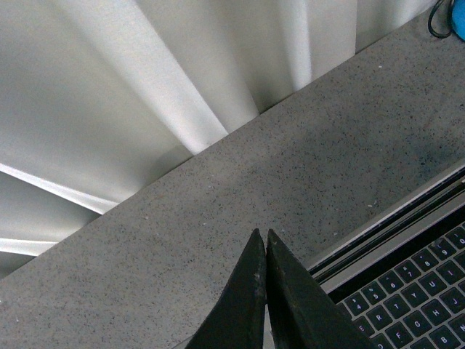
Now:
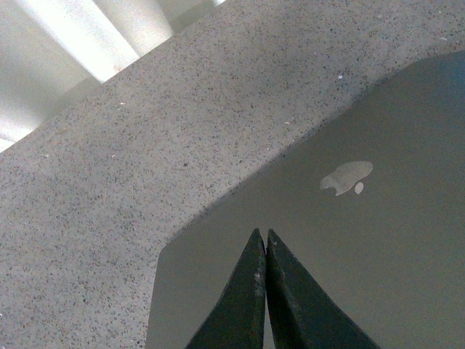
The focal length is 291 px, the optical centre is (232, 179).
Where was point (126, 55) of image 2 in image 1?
[218, 132]
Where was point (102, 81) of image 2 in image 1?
[195, 153]
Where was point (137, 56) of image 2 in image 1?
[227, 132]
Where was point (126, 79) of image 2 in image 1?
[216, 153]
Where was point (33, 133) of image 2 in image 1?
[135, 196]
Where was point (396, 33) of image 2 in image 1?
out of view
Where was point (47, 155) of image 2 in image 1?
[147, 217]
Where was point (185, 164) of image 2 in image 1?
hidden
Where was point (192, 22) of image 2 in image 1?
[274, 103]
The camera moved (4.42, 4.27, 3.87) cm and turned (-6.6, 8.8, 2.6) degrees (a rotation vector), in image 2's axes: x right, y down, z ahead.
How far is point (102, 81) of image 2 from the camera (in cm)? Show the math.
Match in image 1: (195, 153)
Lens distortion: small
Corrected for the turn = (195, 153) rotated by (6.6, -8.8, -2.6) degrees = (145, 120)
Shift in x = 145 - 102 = 43 px
Pixels from centre = 145 - 232 = -87 px
Depth = (focal length * move right - pixels from centre * move ahead) / shift = (291 * 4.42 - (-87) * 3.87) / 43 = (1286.22 - (-336.69)) / 43 = 1622.91 / 43 = 37.7 cm
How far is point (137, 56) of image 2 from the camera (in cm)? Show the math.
Match in image 1: (227, 132)
Lens distortion: small
Corrected for the turn = (227, 132) rotated by (6.6, -8.8, -2.6) degrees = (178, 97)
Shift in x = 178 - 137 = 41 px
Pixels from centre = 178 - 232 = -54 px
Depth = (focal length * move right - pixels from centre * move ahead) / shift = (291 * 4.42 - (-54) * 3.87) / 41 = (1286.22 - (-208.98)) / 41 = 1495.2 / 41 = 36.5 cm
